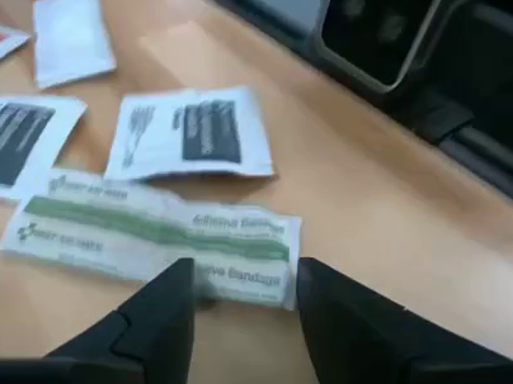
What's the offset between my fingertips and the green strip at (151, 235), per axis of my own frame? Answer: left: 0.028 m, then up: 0.005 m, then forward: 0.017 m
